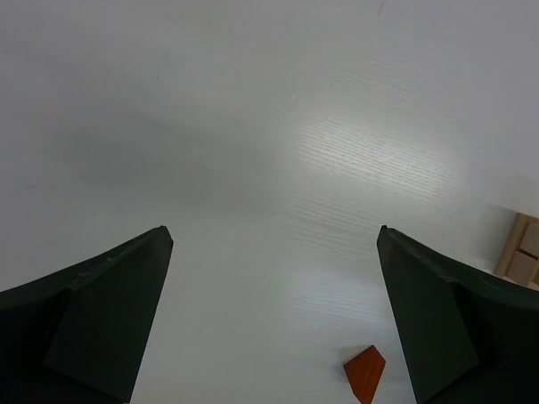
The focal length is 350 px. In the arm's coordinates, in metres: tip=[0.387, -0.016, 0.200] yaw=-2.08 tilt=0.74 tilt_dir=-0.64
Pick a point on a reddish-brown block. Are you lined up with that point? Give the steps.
Reddish-brown block: pixel (365, 368)
Where the gripper would land if it went straight down: (256, 182)
Error right in the picture ≈ 0.113 m
Error up in the picture ≈ -0.205 m
Picture right, in the arm's axes = (cos(yaw), sin(yaw)) = (cos(-2.08), sin(-2.08)) = (-0.487, -0.873)
Picture up, in the arm's axes = (-sin(yaw), cos(yaw)) = (0.873, -0.487)
Move = error right × picture right + error up × picture up = 0.113 × (-0.487, -0.873) + (-0.205) × (0.873, -0.487) = (-0.234, 0.001) m
Goal = tip + move = (0.387, -0.016) + (-0.234, 0.001) = (0.153, -0.015) m
Distance to move = √((-0.234)² + 0.001²) = 0.234 m
Lined up (within 0.02 m)? 0.234 ≥ 0.02, so no
